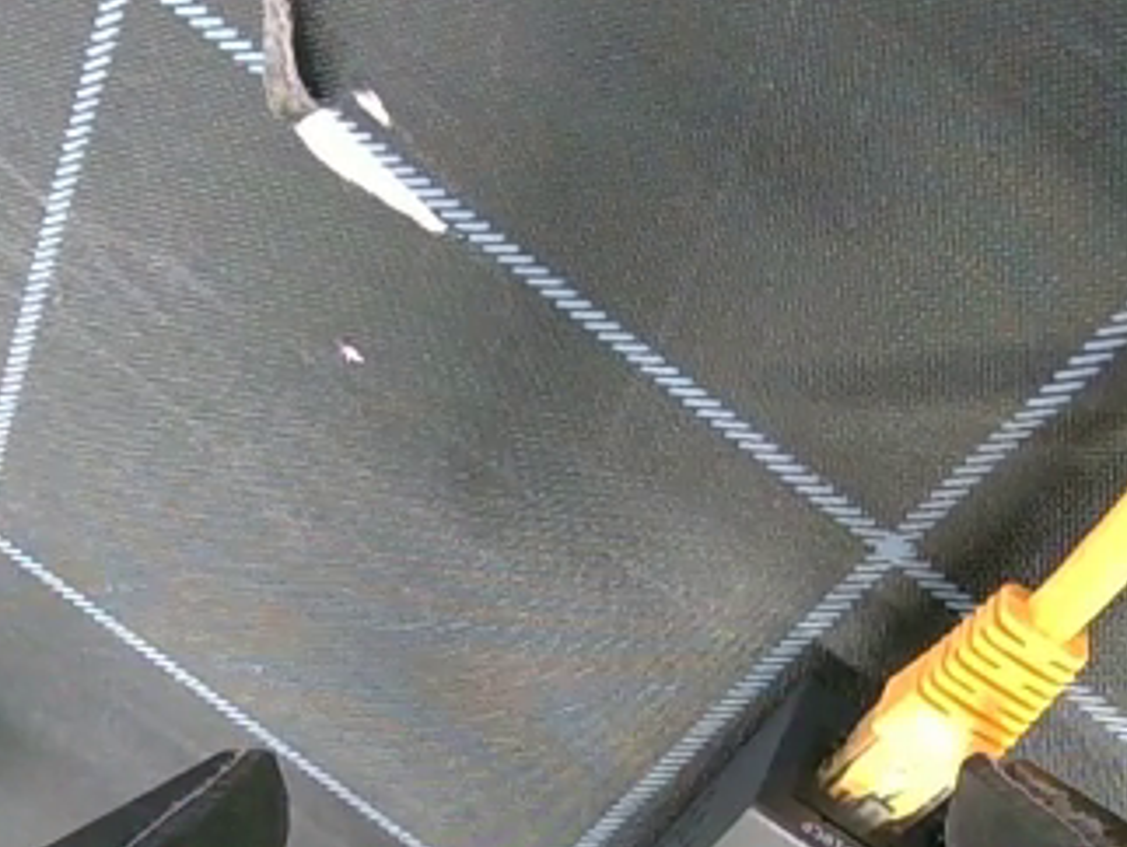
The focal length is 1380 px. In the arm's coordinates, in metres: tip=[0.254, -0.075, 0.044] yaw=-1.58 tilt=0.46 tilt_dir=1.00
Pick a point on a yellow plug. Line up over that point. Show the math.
Yellow plug: at (974, 691)
Spot straight below the gripper: (723, 613)
Error right in the image ≈ 0.034 m
Error up in the image ≈ 0.010 m, ignoring height (the point only appears below the landing spot because of the viewpoint)
Image right, in the arm's axes = (cos(yaw), sin(yaw)) = (cos(-1.58), sin(-1.58)) = (-0.009, -1.000)
Image up, in the arm's axes = (-sin(yaw), cos(yaw)) = (1.000, -0.009)
Move = error right · image right + error up · image up = 0.034 · (-0.009, -1.000) + 0.010 · (1.000, -0.009) = (0.010, -0.034) m
New position = tip + move = (0.254, -0.075) + (0.010, -0.034) = (0.264, -0.109) m
Distance to move = √(0.010² + (-0.034)²) = 0.035 m
Lined up before the move (within 0.02 m)? 0.035 ≥ 0.02, so no
